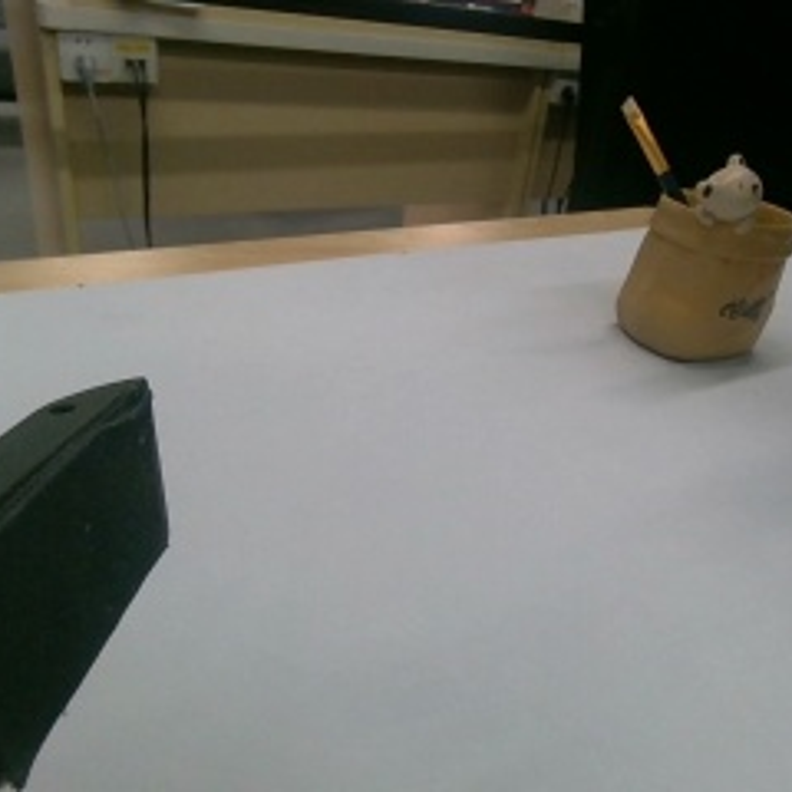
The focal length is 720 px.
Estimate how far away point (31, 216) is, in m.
2.427
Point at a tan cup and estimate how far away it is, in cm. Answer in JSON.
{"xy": [697, 295], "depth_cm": 36.9}
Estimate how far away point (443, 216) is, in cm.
194.1
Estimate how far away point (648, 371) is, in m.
0.374
